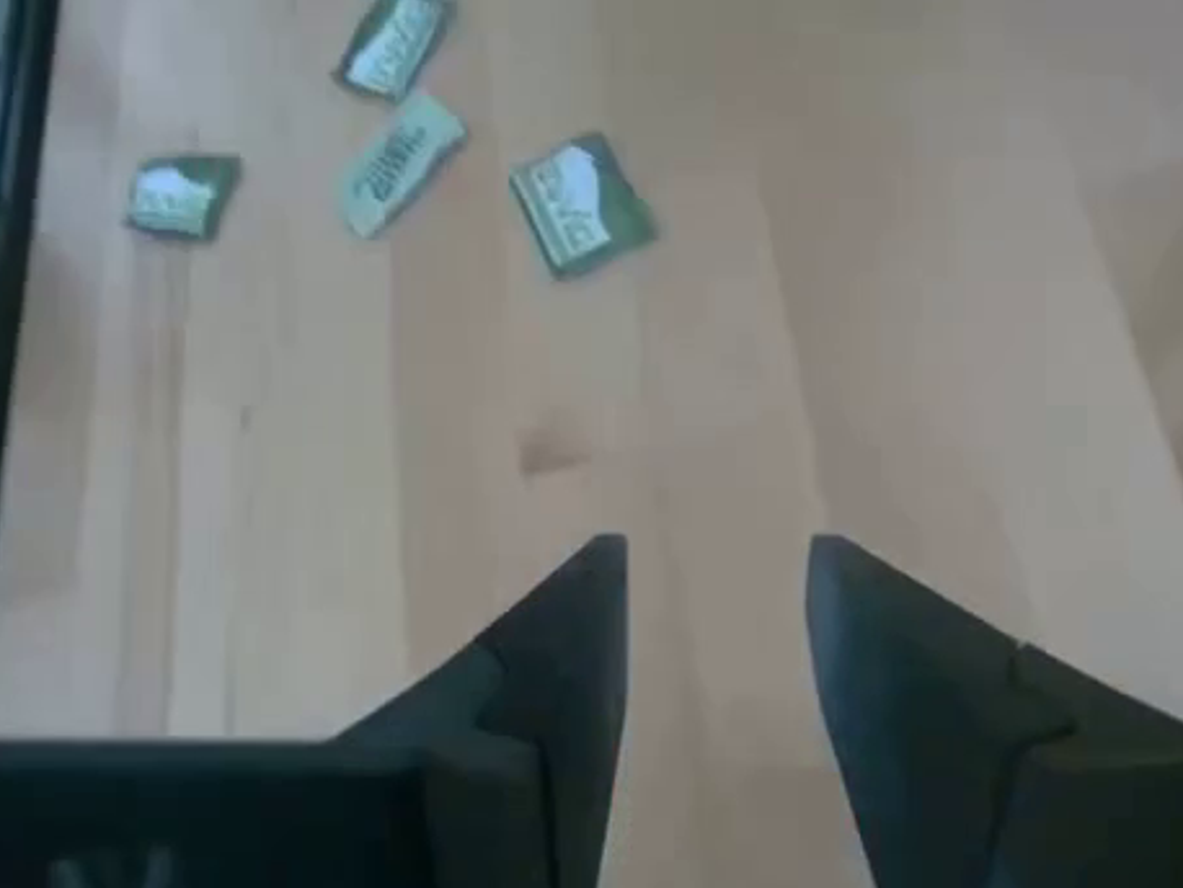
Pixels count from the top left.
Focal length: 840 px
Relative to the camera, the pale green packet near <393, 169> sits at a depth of 33.0 centimetres.
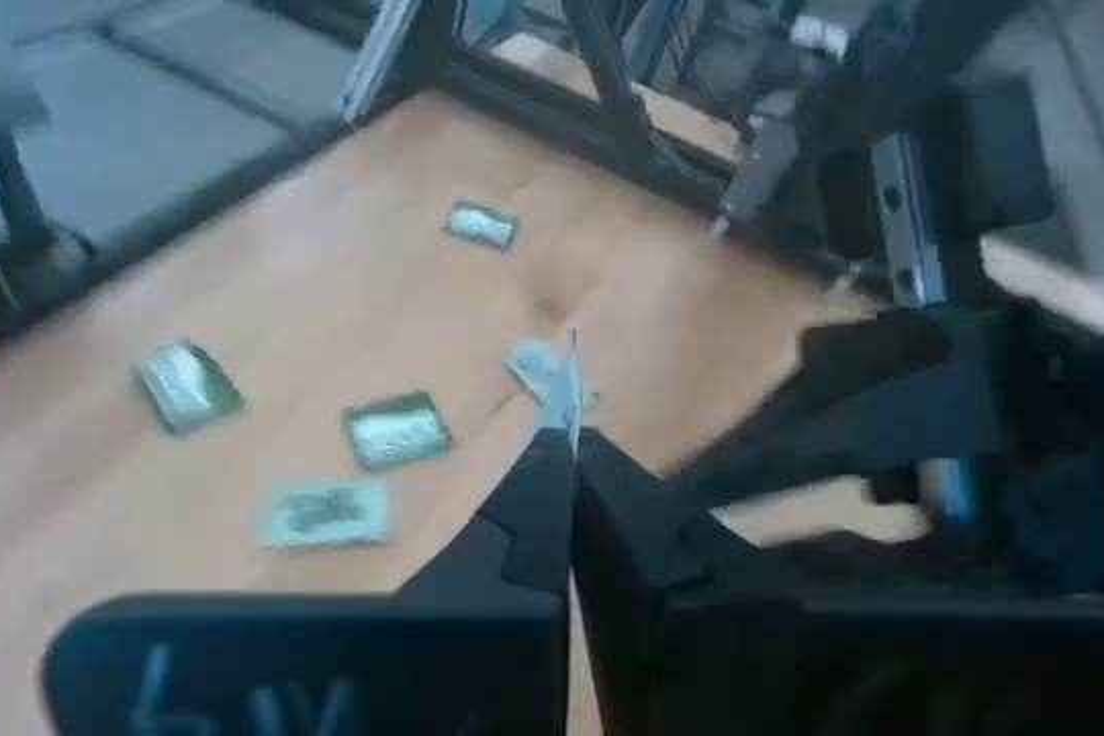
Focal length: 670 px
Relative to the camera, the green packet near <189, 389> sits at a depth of 34.5 centimetres.
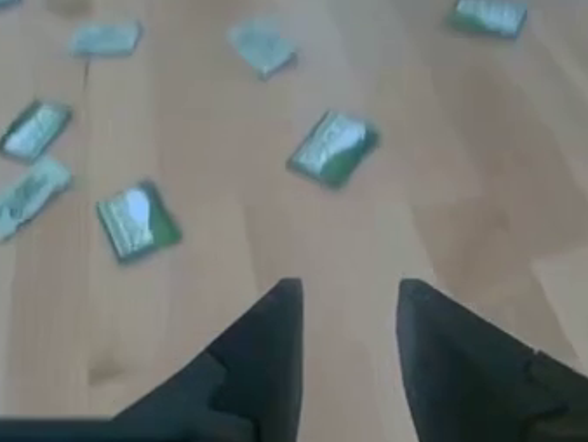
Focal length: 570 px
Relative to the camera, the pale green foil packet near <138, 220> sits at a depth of 34.2 centimetres.
